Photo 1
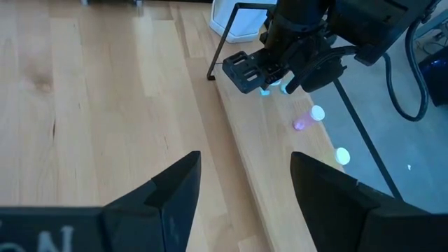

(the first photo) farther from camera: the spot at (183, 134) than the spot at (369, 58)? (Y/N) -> Y
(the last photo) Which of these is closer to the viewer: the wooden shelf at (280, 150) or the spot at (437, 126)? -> the wooden shelf at (280, 150)
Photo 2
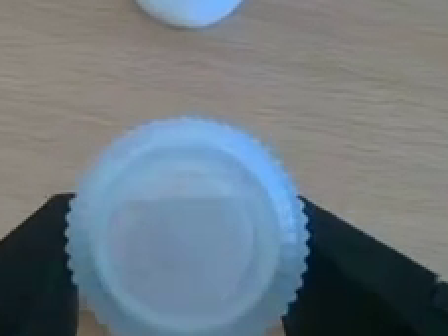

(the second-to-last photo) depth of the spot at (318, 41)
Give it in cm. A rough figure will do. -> around 27 cm
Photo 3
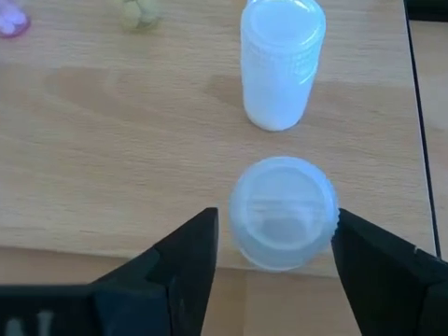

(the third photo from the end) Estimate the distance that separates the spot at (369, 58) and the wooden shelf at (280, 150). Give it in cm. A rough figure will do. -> around 22 cm
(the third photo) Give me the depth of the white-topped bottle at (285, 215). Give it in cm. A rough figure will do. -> around 10 cm
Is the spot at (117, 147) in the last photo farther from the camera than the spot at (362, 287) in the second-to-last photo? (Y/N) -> Y
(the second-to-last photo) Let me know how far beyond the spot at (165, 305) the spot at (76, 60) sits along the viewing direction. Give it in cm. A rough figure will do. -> around 7 cm
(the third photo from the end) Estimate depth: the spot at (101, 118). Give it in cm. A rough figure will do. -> around 38 cm
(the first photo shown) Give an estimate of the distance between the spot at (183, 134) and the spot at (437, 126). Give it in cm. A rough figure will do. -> around 267 cm
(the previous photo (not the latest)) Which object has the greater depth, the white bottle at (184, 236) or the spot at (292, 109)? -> the spot at (292, 109)
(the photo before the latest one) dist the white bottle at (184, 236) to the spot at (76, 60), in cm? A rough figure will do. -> around 9 cm
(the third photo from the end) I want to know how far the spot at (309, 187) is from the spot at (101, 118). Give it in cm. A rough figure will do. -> around 38 cm
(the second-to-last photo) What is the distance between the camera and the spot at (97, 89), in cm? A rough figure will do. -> around 16 cm
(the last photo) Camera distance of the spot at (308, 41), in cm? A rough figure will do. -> around 10 cm
